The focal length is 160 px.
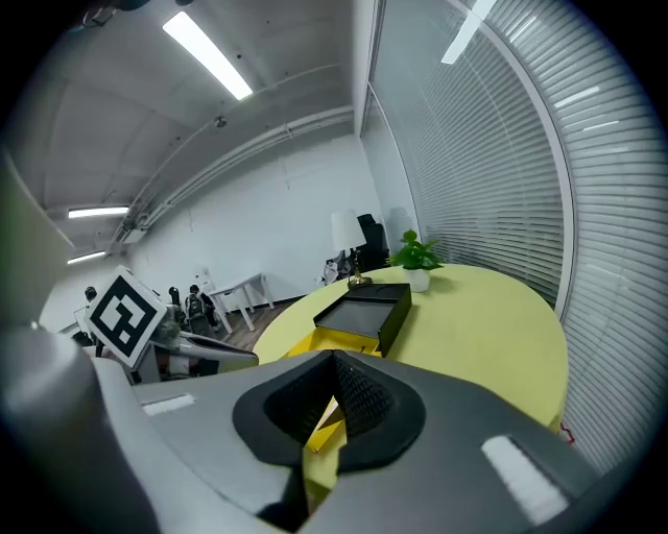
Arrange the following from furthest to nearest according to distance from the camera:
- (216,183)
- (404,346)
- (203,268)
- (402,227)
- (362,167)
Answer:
1. (203,268)
2. (216,183)
3. (362,167)
4. (402,227)
5. (404,346)

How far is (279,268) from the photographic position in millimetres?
2811

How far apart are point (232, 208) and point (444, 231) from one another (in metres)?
3.33

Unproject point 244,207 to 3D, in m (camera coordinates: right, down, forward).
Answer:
(-1.672, -1.143, 2.607)

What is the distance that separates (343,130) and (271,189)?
5.293ft

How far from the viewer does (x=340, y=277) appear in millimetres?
2389

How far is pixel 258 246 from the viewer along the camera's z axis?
275.2 centimetres

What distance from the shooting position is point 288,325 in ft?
1.93

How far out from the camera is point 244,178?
2489mm

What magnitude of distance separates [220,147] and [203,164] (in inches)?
20.92

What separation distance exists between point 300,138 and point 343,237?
273.8 cm

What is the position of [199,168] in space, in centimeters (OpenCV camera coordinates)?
(-275.7, -205.0, 231.9)

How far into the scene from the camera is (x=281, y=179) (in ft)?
8.06

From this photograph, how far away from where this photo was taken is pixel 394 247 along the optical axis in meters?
2.13

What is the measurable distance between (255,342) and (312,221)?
2.02 m

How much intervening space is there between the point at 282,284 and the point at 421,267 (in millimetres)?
2704

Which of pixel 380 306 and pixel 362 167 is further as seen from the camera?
pixel 362 167

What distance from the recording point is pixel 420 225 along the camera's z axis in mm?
1187

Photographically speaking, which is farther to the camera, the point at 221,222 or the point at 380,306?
the point at 221,222

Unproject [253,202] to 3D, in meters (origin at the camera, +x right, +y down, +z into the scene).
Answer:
(-1.485, -1.197, 2.579)

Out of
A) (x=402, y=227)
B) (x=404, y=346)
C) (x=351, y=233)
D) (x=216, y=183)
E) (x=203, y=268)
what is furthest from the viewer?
(x=203, y=268)

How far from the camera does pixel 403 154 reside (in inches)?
41.30

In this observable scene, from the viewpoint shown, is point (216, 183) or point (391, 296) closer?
point (391, 296)
